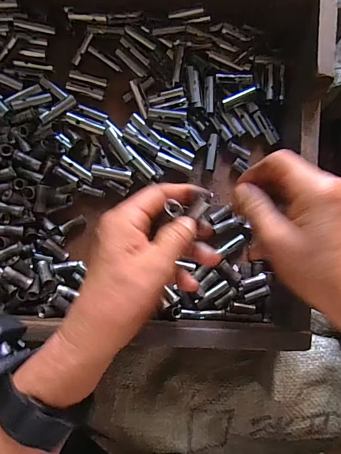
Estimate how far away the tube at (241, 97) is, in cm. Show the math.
Opposite edges: (222, 105), (257, 90)
Physical size ≈ 3.7 cm
Size in the image = √((257 - 222)² + (105 - 90)²) = 38 px
Focal length ≈ 350 px
Depth = focal length × physical size / size in the image = 350 × 3.7 / 38 = 34.1 cm
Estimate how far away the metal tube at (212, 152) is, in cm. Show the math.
Opposite edges: (214, 133), (208, 170)
Physical size ≈ 3.8 cm
Size in the image = √((214 - 208)² + (170 - 133)²) = 37 px
Depth = focal length × physical size / size in the image = 350 × 3.8 / 37 = 35.9 cm
